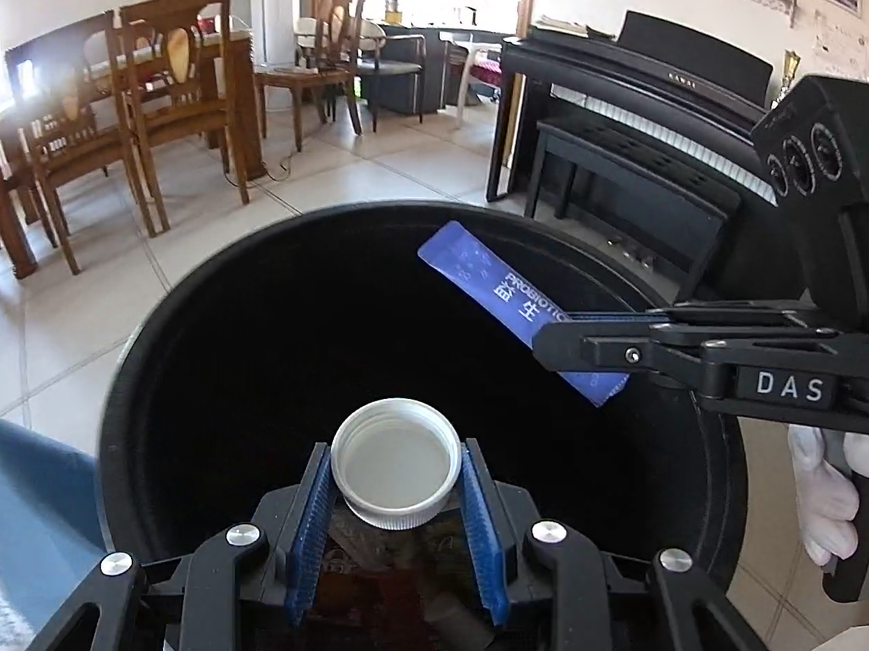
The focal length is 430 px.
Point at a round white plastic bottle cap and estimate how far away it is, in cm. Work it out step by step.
Pixel: (394, 473)
Edge pixels: (396, 398), (396, 530)
Apparent size = 530 - 398 = 132 px
True size ≈ 3.8 cm
Distance from the camera = focal length × true size / apparent size = 430 × 3.8 / 132 = 12.4 cm
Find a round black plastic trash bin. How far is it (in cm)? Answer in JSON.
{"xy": [142, 372], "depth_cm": 15.5}
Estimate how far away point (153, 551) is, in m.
0.113
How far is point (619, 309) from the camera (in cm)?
24.5
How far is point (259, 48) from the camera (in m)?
2.776
